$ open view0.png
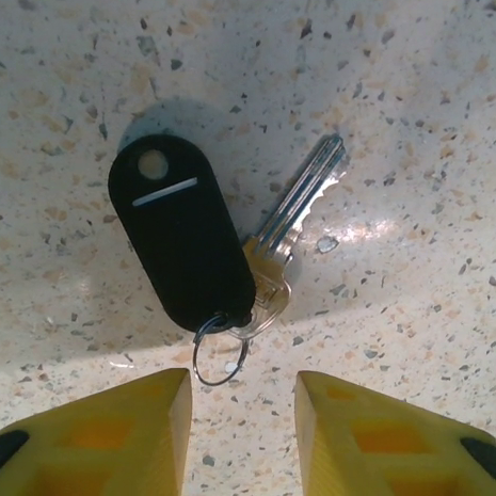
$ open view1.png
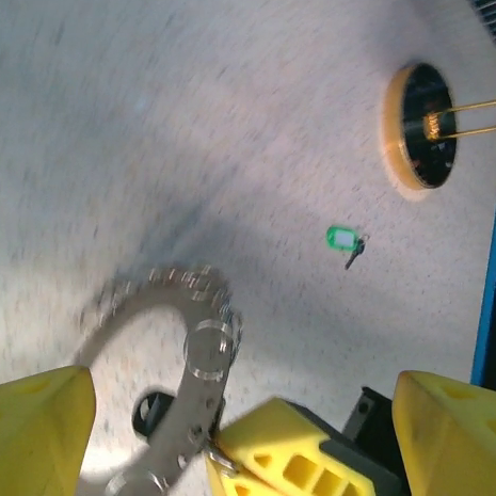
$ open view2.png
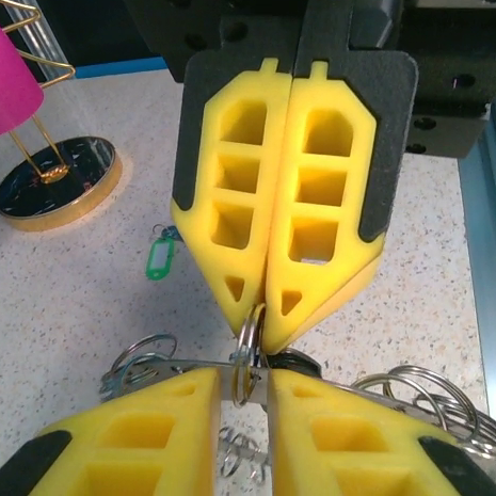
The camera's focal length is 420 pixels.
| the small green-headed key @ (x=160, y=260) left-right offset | left: 79 millimeters |
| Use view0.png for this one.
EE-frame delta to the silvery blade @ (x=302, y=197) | right: 13 millimeters / up: 38 millimeters / forward: 21 millimeters |
